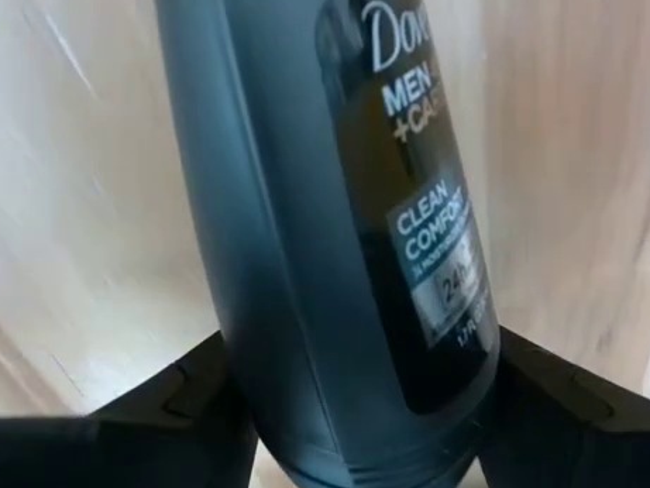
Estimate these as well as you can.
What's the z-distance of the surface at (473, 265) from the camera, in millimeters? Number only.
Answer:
70
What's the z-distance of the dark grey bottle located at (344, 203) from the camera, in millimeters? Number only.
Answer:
57
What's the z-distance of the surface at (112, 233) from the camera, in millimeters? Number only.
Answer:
92
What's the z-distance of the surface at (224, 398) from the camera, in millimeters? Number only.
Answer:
68
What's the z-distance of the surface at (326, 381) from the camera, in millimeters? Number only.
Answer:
63
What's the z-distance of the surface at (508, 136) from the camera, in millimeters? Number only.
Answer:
88
